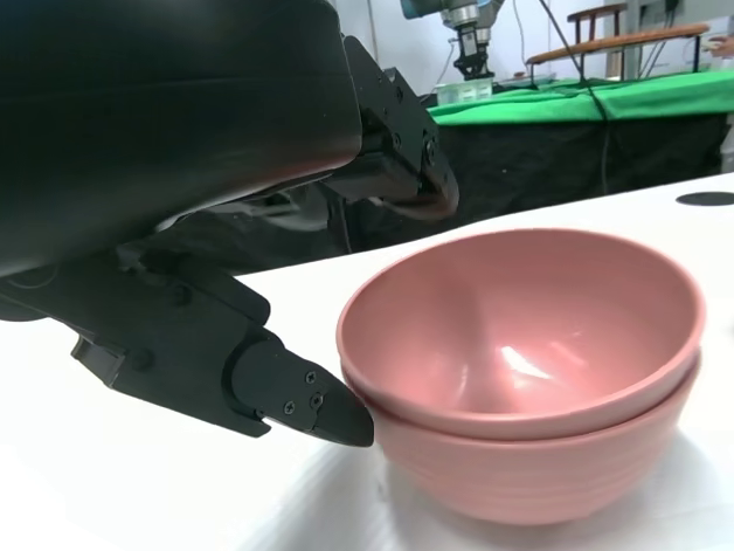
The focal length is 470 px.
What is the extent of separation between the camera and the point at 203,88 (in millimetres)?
64

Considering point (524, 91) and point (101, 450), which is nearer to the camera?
point (101, 450)

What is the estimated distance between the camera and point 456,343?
0.21 meters

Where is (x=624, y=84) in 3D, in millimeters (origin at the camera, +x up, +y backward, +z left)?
(401, -959, -541)

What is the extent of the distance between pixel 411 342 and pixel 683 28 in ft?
3.55

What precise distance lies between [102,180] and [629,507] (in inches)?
7.18

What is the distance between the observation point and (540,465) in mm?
112

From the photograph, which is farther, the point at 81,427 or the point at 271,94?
the point at 81,427

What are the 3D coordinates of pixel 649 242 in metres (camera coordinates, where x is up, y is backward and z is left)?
(0.027, -0.383, -0.236)

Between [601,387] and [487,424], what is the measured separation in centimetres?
8.9

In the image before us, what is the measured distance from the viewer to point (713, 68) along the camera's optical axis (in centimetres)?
123.6

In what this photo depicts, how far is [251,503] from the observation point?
0.601ft

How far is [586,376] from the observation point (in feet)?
0.61

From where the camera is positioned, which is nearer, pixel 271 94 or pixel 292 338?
pixel 271 94

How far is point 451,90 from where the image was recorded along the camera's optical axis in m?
0.93

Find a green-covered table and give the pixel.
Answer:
(575,101)

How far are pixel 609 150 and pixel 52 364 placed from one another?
0.91 meters

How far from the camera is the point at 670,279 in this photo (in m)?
0.15
